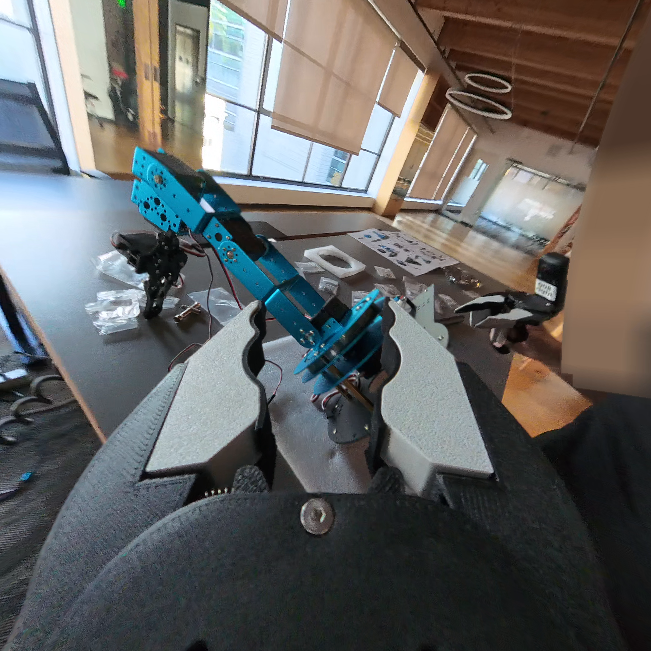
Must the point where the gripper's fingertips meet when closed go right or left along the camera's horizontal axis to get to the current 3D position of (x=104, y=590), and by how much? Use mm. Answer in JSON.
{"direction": "left", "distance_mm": 33}

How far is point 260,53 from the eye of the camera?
3.275 meters

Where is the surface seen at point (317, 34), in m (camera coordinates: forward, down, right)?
(3.475, -3.700, -0.101)

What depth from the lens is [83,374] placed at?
0.267 meters

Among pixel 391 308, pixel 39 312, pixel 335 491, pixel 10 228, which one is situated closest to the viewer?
pixel 391 308

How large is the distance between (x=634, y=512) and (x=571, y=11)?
5.786 metres

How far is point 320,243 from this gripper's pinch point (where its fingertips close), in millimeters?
659

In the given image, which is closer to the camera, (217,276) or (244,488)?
(244,488)

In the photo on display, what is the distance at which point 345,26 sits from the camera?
3676 millimetres

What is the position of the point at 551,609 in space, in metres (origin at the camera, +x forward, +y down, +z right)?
(0.040, 0.042, 0.033)

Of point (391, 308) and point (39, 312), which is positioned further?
point (39, 312)

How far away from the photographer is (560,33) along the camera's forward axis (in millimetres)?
3469

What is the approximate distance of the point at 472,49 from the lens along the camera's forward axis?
15.784 feet

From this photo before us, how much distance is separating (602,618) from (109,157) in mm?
3291

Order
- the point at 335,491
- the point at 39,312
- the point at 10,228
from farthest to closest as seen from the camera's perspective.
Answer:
the point at 10,228, the point at 39,312, the point at 335,491

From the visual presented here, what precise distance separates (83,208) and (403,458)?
1742 mm

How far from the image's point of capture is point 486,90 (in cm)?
369.4

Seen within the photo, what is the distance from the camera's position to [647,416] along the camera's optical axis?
0.256 metres

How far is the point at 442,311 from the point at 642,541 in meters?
0.496

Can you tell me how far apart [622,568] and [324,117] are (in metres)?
5.362

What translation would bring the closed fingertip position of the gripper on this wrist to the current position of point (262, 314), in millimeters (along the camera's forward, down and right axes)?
(-26, 9, -28)

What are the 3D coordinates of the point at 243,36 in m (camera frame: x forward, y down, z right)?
(3.057, -3.232, -0.917)

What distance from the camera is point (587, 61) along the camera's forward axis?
408.7cm

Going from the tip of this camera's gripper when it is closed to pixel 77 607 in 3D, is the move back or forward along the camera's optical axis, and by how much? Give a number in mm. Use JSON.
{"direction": "back", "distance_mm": 112}

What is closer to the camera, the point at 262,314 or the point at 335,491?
the point at 262,314

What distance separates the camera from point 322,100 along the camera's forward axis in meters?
4.106

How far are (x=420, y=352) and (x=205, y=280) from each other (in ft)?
1.432
